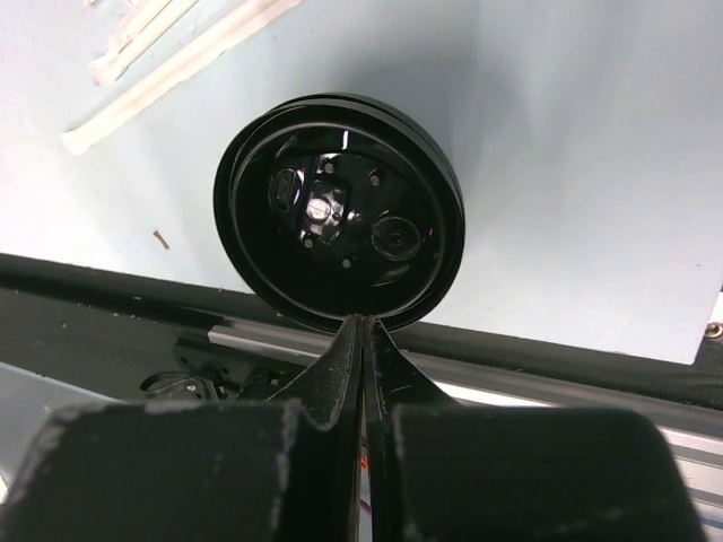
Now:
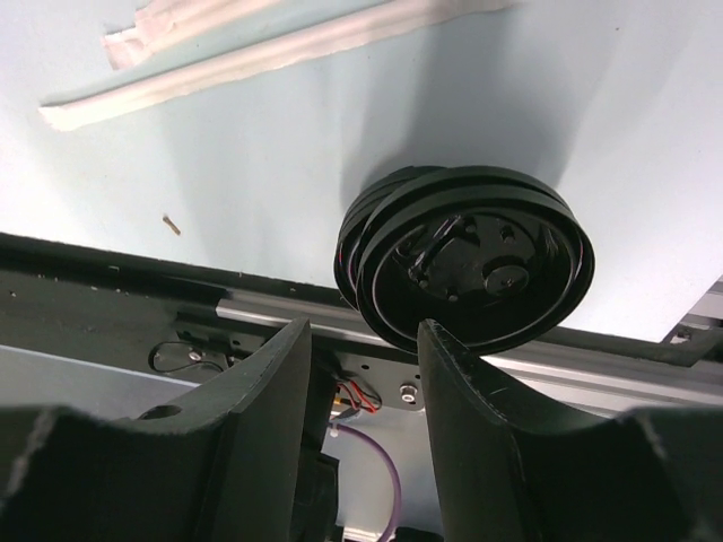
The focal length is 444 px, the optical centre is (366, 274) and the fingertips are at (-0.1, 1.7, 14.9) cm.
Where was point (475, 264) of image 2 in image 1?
[356, 220]
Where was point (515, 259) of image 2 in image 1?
[396, 210]
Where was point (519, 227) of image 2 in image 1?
[387, 167]
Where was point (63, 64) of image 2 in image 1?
[72, 93]
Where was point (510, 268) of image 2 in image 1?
[392, 219]
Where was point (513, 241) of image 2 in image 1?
[382, 182]
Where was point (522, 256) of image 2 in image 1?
[402, 206]
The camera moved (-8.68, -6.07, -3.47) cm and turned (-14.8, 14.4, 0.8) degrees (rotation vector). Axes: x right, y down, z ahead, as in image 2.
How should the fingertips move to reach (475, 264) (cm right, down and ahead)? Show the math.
Same point in image 1: (356, 220)
Lens distortion: small
Without the rotation = (356, 220) rotated by (14.8, -14.4, -0.8) degrees = (234, 93)
Shift in x = 234 − 475 = -241 px
Pixels from centre = 234 − 366 = -132 px
Depth = (focal length × move right − pixels from centre × move ahead) ÷ shift = (444 × (-8.68) − (-132) × (-3.47)) ÷ (-241) = (-3853.92 − 458.04) ÷ (-241) = -4311.96 ÷ (-241) = 17.9 cm
Right of the camera = (x − centre x) × depth ÷ focal length = (475 − 366) × 17.9 ÷ 444 = 4.4 cm
Down from the camera = (y − centre y) × depth ÷ focal length = (264 − 274) × 17.9 ÷ 444 = -0.4 cm
Offset = (right, down, depth) − fingertips = (4.4, -0.4, 17.9) − (-0.1, 1.7, 14.9) = (4.5, -2.1, 3.0) cm
Would closing now pinch that exact spot? no
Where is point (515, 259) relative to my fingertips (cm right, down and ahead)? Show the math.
Same point in image 1: (396, 210)
Lens distortion: small
Without the rotation = (396, 210) rotated by (14.8, -14.4, -0.8) degrees = (279, 83)
Shift in x = 279 − 515 = -236 px
Pixels from centre = 279 − 366 = -87 px
Depth = (focal length × move right − pixels from centre × move ahead) ÷ shift = (444 × (-8.68) − (-87) × (-3.47)) ÷ (-236) = (-3853.92 − 301.89) ÷ (-236) = -4155.81 ÷ (-236) = 17.6 cm
Right of the camera = (x − centre x) × depth ÷ focal length = (515 − 366) × 17.6 ÷ 444 = 5.9 cm
Down from the camera = (y − centre y) × depth ÷ focal length = (259 − 274) × 17.6 ÷ 444 = -0.6 cm
Offset = (right, down, depth) − fingertips = (5.9, -0.6, 17.6) − (-0.1, 1.7, 14.9) = (6.0, -2.3, 2.7) cm
Would closing now pinch that exact spot? no
